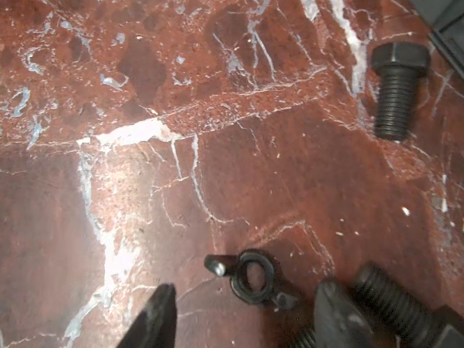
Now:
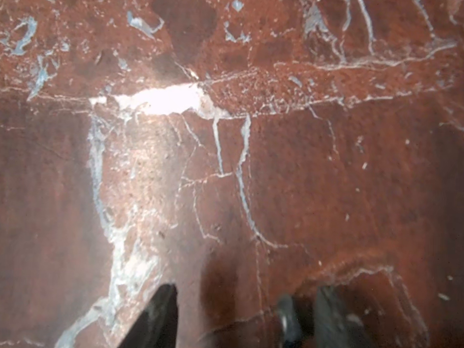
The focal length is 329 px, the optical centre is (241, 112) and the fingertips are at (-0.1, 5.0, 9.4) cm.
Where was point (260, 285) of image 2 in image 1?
[216, 252]
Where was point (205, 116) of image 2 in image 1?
[165, 139]
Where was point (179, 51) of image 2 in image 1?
[141, 97]
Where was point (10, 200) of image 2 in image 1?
[19, 227]
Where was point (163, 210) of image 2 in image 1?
[141, 212]
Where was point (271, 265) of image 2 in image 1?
[222, 236]
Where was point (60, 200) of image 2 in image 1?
[60, 219]
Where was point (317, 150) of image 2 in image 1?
[246, 150]
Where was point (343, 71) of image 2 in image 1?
[256, 95]
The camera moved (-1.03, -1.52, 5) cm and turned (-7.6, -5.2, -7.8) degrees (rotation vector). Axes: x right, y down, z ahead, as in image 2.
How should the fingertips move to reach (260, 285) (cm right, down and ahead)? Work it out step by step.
Match in image 1: (216, 252)
Lens distortion: small
Corrected for the turn = (216, 252) rotated by (7.6, 5.2, 7.8) degrees = (231, 200)
Shift in y = 200 − 285 = -85 px
Pixels from centre = 200 − 112 = 88 px
Depth = (focal length × move down − pixels from centre × move ahead) ÷ shift = (329 × (-1.52) − 88 × 5) ÷ (-85) = (-500.08 − 440) ÷ (-85) = -940.08 ÷ (-85) = 11.1 cm
Right of the camera ≈ 0.6 cm
Down from the camera ≈ 5.5 cm
From the fingertips = (right, down, depth) − fingertips = (0.6, 5.5, 11.1) − (-0.1, 5.0, 9.4) = (0.7, 0.5, 1.7) cm
Between the fingers? maybe
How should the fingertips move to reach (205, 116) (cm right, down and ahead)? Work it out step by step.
Match in image 1: (165, 139)
Lens distortion: small
Corrected for the turn = (165, 139) rotated by (7.6, 5.2, 7.8) degrees = (196, 87)
Shift in y = 87 − 116 = -29 px
Pixels from centre = 87 − 112 = -25 px
Depth = (focal length × move down − pixels from centre × move ahead) ÷ shift = (329 × (-1.52) − (-25) × 5) ÷ (-29) = (-500.08 − (-125)) ÷ (-29) = -375.08 ÷ (-29) = 12.9 cm
Right of the camera = (x − centre x) × depth ÷ focal length = (205 − 241) × 12.9 ÷ 329 = -1.4 cm
Down from the camera = (y − centre y) × depth ÷ focal length = (116 − 112) × 12.9 ÷ 329 = 0.2 cm
From the fingertips = (right, down, depth) − fingertips = (-1.4, 0.2, 12.9) − (-0.1, 5.0, 9.4) = (-1.3, -4.8, 3.5) cm
Between the fingers? no
